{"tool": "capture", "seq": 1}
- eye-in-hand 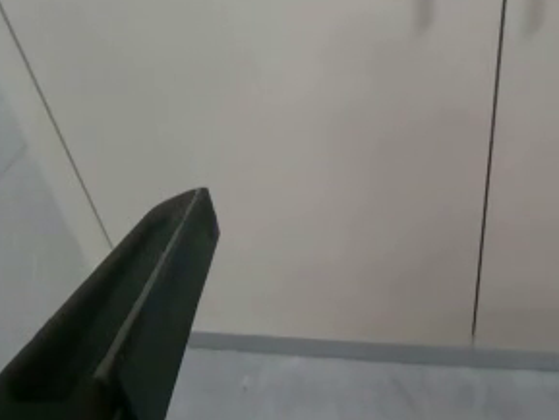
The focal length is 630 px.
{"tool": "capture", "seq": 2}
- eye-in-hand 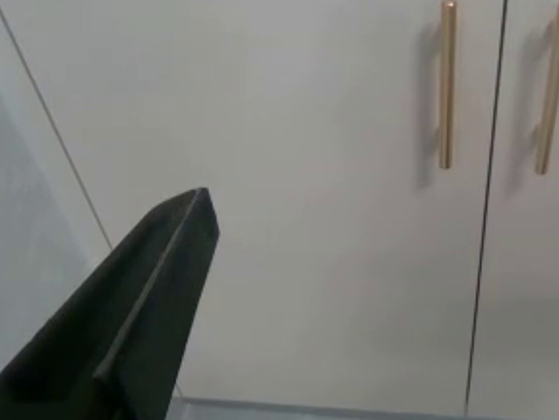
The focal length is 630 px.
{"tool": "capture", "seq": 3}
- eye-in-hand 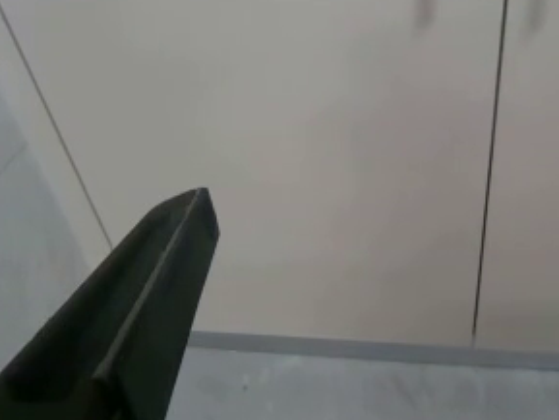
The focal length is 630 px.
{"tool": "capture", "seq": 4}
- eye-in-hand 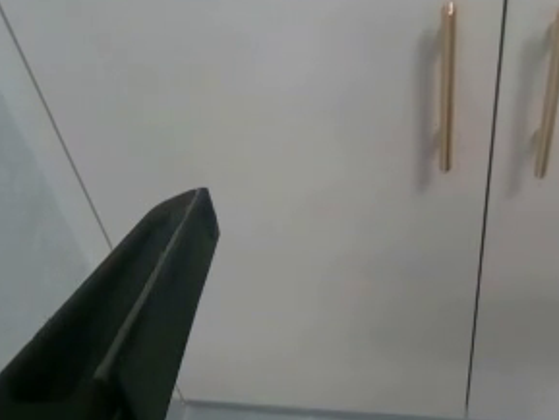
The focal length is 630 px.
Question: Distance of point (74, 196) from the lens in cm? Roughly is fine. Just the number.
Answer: 68

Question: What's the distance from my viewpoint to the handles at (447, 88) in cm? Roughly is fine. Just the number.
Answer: 45

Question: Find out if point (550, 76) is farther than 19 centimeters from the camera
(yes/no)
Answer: yes

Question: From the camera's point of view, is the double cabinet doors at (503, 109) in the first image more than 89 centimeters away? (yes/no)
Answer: no

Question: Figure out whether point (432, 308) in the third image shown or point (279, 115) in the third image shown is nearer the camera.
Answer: point (279, 115) in the third image shown

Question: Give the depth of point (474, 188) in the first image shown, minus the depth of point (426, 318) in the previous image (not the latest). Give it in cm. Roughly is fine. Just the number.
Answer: -13

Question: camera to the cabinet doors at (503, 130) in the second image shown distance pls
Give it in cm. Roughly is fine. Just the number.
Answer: 50

